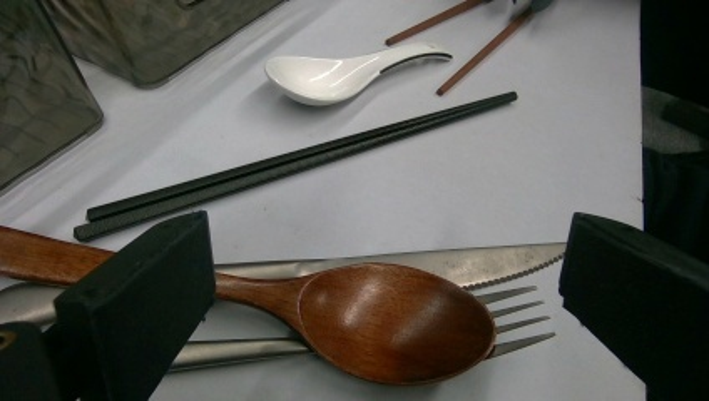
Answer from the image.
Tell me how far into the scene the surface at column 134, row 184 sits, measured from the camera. 16.2 centimeters
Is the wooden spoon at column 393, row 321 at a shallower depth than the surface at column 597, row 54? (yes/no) yes
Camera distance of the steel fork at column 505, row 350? 13.5 centimeters
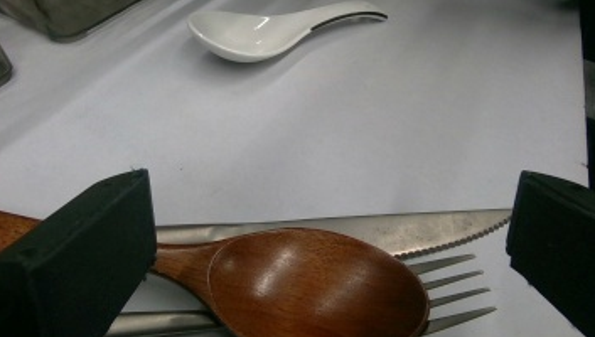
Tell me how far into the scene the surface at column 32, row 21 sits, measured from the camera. 18.4 centimeters
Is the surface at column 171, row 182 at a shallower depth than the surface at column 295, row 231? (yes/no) no
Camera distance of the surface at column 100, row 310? 7.0 centimeters
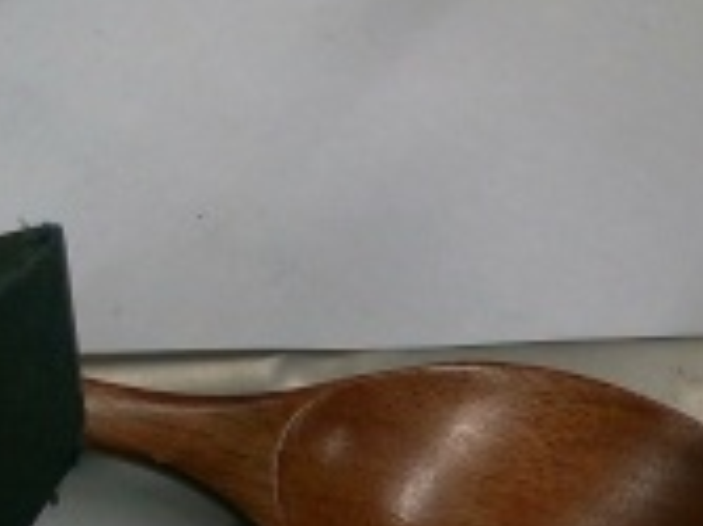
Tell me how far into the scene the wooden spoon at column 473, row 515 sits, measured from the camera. 11.5 centimeters
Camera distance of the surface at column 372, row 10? 19.1 centimeters
